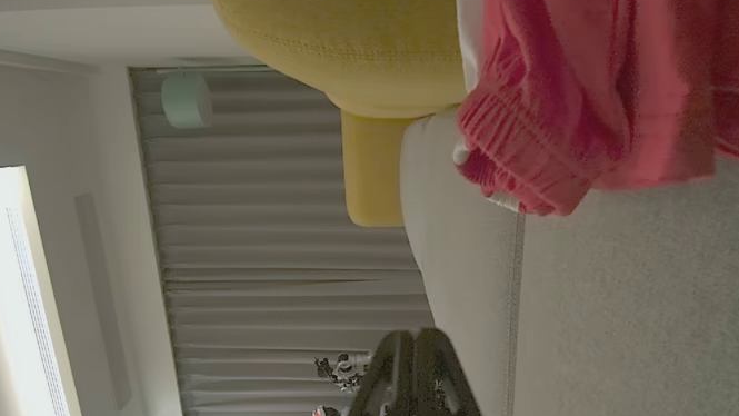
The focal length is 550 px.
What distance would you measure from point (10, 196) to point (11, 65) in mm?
659

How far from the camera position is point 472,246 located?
756 millimetres

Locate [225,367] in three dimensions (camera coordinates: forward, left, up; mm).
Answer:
(4182, 1121, -1232)

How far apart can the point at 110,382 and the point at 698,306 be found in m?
4.264

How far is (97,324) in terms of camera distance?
3.742m

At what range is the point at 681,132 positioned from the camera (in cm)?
13.4

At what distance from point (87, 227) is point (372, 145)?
6.744 ft

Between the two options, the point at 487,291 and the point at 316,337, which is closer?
the point at 487,291

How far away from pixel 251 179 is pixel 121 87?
3.265ft

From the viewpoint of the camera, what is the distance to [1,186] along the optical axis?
2.888 m

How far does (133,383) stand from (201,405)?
52.5 centimetres

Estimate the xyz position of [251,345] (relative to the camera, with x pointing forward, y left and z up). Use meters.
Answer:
(4.156, 0.904, -1.051)

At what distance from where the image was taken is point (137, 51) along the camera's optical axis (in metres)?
3.110

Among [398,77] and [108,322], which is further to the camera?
[108,322]

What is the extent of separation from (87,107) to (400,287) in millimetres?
2434

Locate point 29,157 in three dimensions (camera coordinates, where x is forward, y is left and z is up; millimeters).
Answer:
(3227, 1876, 266)

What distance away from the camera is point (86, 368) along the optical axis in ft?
11.631

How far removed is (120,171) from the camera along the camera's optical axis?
155.47 inches

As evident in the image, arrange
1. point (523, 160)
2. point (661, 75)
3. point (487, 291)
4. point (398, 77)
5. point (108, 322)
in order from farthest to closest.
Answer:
point (108, 322) > point (487, 291) > point (398, 77) > point (523, 160) > point (661, 75)

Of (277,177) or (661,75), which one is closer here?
(661,75)

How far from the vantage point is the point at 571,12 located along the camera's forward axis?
0.519ft

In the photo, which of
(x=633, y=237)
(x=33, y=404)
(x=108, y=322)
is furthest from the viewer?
(x=108, y=322)

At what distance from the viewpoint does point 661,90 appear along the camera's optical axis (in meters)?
0.142
